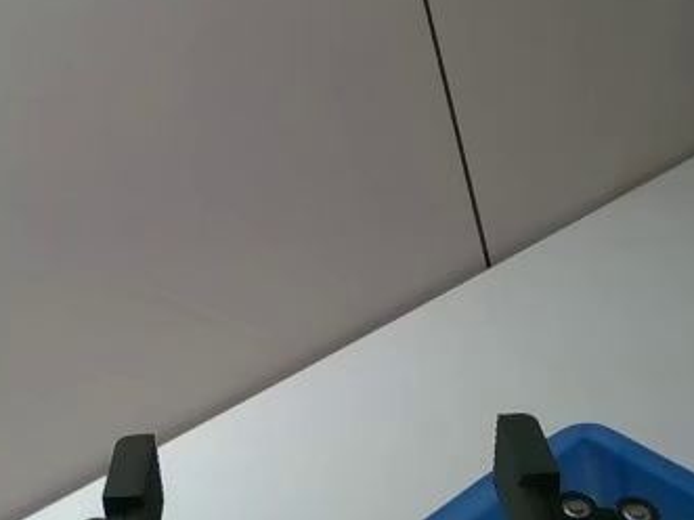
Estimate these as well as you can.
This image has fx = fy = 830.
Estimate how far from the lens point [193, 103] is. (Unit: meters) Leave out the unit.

0.513

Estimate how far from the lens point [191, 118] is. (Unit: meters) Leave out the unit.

0.515

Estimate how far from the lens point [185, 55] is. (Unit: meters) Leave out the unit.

0.504

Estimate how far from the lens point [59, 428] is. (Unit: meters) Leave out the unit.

0.514

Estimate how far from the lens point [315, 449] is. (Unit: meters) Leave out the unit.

0.514

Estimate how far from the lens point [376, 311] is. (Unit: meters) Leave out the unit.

0.625

